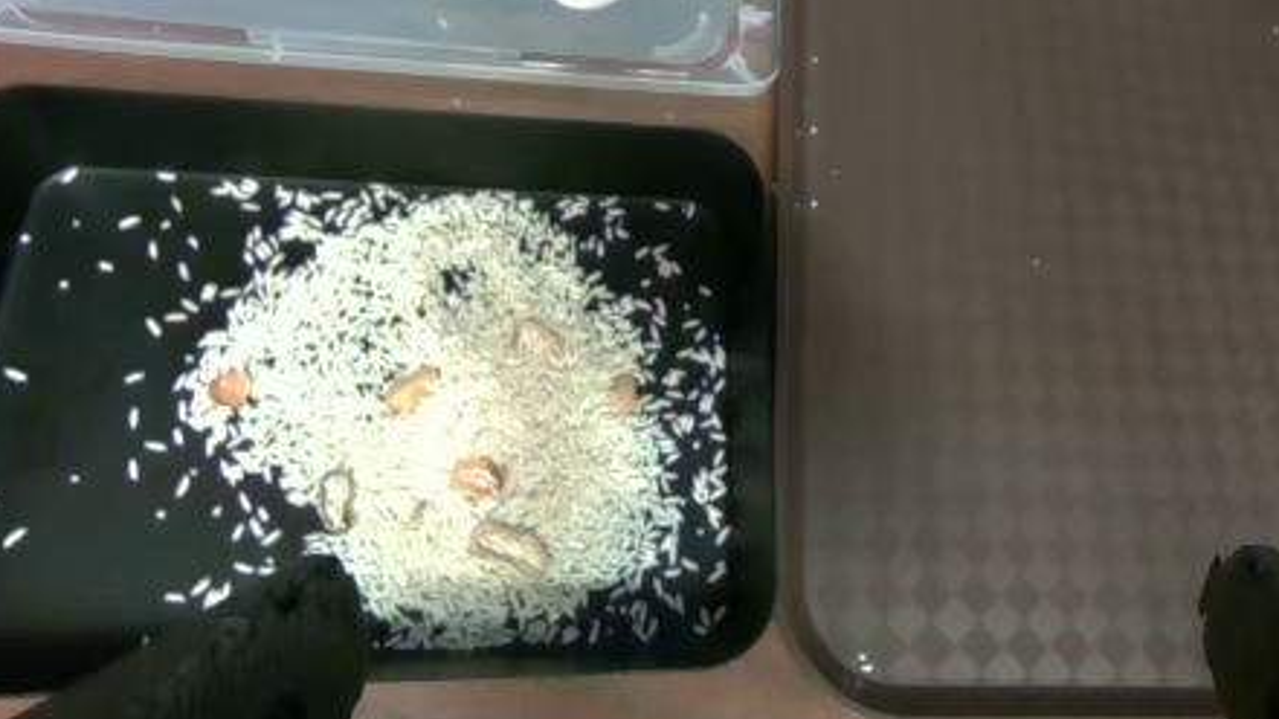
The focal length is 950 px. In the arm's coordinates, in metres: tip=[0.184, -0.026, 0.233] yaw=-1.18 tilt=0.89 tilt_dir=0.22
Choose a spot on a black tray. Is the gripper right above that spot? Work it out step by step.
Black tray: at (21, 134)
Going straight down, the gripper lands at: (623, 659)
Offset right in the picture: about -0.218 m
Offset up in the picture: about 0.163 m
Picture right, in the arm's axes = (cos(yaw), sin(yaw)) = (cos(-1.18), sin(-1.18)) = (0.381, -0.925)
Picture up, in the arm's axes = (-sin(yaw), cos(yaw)) = (0.925, 0.381)
Move = offset right * picture right + offset up * picture up = -0.218 * (0.381, -0.925) + 0.163 * (0.925, 0.381) = (0.068, 0.264) m
Target = tip + move = (0.184, -0.026) + (0.068, 0.264) = (0.252, 0.238) m
Length of the move = sqrt(0.068^2 + 0.264^2) = 0.273 m
Lined up (within 0.02 m)? 0.273 >= 0.02, so no
